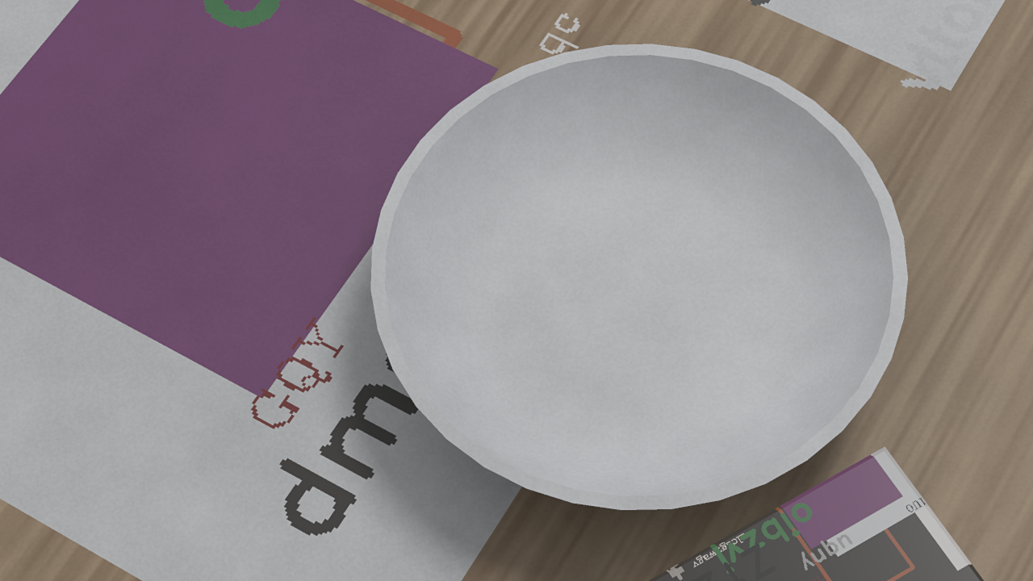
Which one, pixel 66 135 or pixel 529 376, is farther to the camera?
pixel 66 135

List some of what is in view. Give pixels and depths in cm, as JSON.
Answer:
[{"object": "bowl", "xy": [638, 277], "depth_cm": 48.6}]

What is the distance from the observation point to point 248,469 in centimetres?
47.2

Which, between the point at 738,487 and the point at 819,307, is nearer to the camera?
the point at 738,487

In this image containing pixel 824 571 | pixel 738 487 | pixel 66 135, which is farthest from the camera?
pixel 66 135

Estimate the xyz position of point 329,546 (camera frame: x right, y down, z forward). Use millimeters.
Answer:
(-39, 53, 463)

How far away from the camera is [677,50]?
0.494 m

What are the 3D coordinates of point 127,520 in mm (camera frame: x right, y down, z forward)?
(-82, 48, 467)

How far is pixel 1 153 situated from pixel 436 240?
0.354 feet

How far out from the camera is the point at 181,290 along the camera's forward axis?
49.4 centimetres

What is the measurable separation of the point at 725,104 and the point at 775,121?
12 mm

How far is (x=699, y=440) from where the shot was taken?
46.5cm

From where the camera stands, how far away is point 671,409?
471mm

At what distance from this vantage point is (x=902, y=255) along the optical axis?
0.466 m

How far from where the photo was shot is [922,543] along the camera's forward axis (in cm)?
32.4

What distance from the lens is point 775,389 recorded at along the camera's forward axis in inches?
18.51

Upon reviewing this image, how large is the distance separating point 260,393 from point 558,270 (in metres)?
0.070

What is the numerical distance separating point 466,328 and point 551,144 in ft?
0.160
